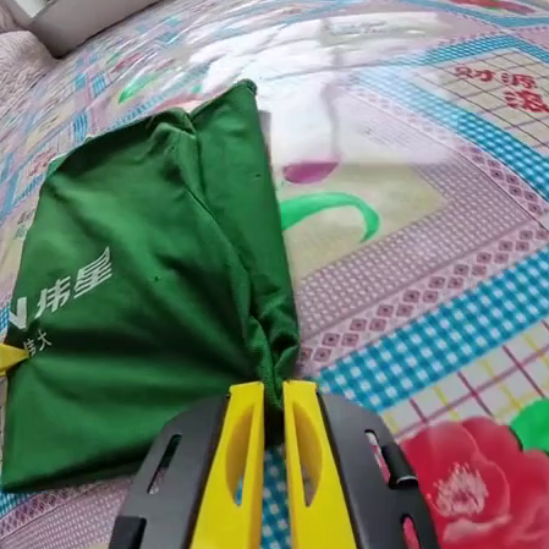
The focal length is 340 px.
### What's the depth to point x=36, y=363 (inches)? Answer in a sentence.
From the lens, point x=36, y=363 is about 10.9 in away.

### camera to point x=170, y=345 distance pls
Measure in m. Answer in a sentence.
In camera coordinates, point x=170, y=345 has a depth of 0.235 m.

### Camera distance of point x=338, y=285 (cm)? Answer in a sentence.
From the viewpoint of this photo, point x=338, y=285 is 23.3 cm away.

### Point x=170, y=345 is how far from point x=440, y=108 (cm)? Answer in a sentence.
The straight-line distance between point x=440, y=108 and point x=170, y=345 is 32.9 cm.

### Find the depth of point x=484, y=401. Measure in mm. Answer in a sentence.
The distance from the camera to point x=484, y=401 is 161 mm.

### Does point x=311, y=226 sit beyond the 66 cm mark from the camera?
No

